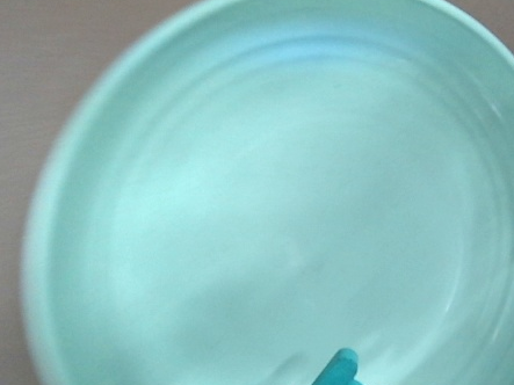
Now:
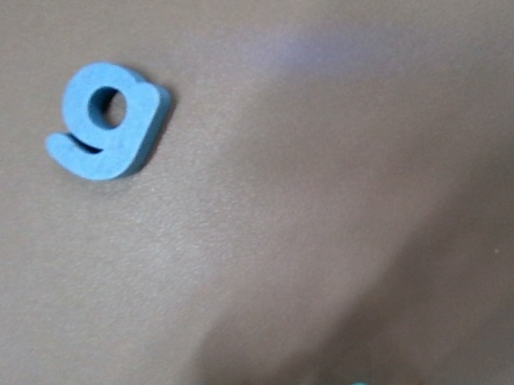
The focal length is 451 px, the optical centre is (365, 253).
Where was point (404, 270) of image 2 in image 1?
out of view
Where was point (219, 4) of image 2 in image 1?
out of view
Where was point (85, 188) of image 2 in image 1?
out of view
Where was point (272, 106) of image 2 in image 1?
out of view
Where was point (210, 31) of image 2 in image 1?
out of view
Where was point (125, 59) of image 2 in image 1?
out of view
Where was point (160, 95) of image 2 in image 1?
out of view
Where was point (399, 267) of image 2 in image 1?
out of view
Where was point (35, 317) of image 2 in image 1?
out of view
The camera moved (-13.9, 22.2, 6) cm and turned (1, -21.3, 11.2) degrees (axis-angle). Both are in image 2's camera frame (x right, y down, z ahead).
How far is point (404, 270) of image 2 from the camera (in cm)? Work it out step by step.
Match in image 1: out of view, so can't triangulate
Depth ≈ 14.8 cm
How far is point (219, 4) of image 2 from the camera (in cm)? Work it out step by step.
Match in image 1: out of view, so can't triangulate
Depth ≈ 13.0 cm
